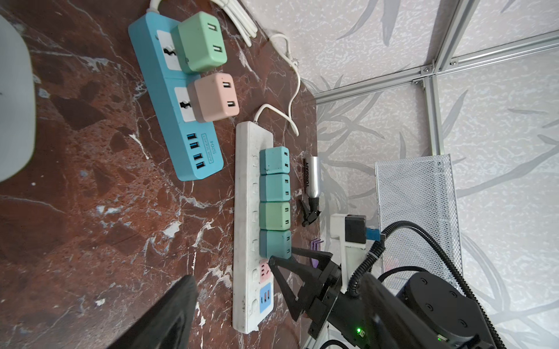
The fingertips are 17.0 centimeters off the table.
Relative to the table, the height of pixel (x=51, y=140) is 0.0 centimeters.
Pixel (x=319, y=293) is 13.8 centimeters above the table.
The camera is 21.8 centimeters above the table.
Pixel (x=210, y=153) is 3.1 centimeters above the table.
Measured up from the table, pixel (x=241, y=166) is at 1.5 centimeters.
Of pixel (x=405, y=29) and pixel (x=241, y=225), pixel (x=405, y=29) is higher.
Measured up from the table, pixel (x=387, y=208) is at 21.8 centimeters.
